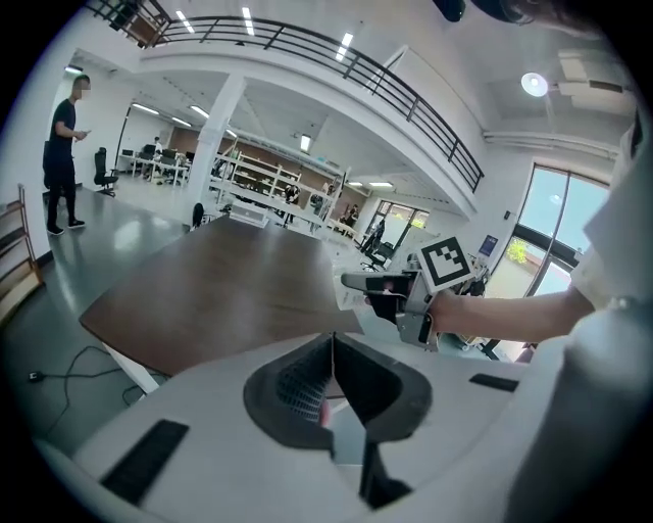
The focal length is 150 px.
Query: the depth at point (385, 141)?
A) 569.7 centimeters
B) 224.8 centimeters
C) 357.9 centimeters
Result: B) 224.8 centimeters
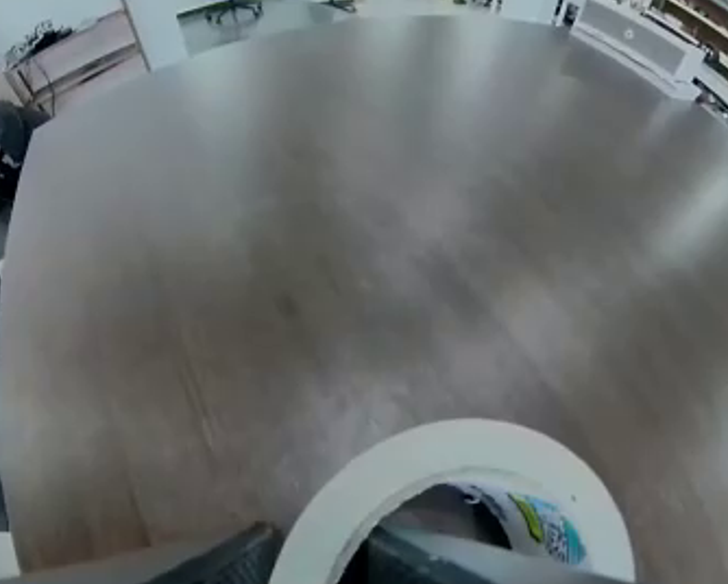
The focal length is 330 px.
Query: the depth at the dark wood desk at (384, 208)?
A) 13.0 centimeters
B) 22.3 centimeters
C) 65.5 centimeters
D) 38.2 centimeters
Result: B) 22.3 centimeters
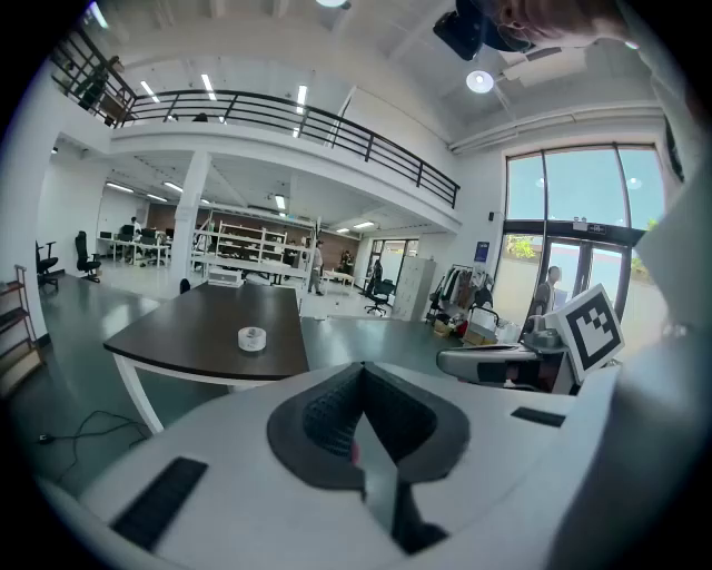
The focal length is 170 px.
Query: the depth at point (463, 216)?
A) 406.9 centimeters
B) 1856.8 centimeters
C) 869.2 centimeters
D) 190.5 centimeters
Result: A) 406.9 centimeters
